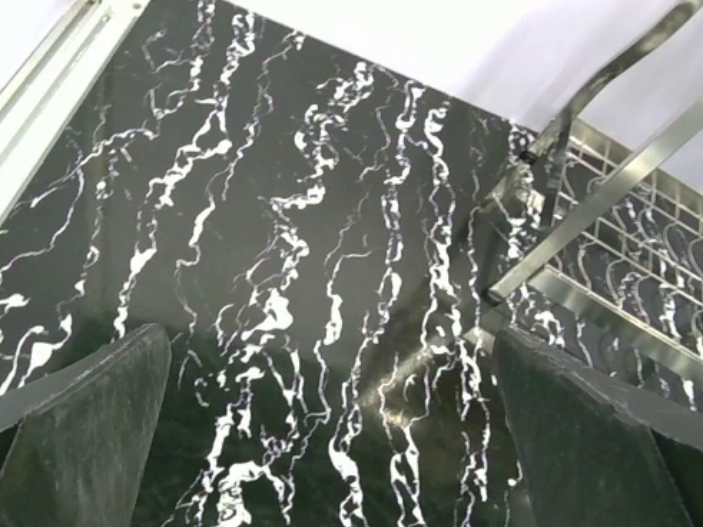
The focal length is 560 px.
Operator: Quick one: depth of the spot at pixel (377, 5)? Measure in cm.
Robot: It's 69 centimetres away.
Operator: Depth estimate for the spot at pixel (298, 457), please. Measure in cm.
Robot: 44 centimetres or so.
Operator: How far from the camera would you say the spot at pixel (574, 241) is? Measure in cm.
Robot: Around 70 centimetres.
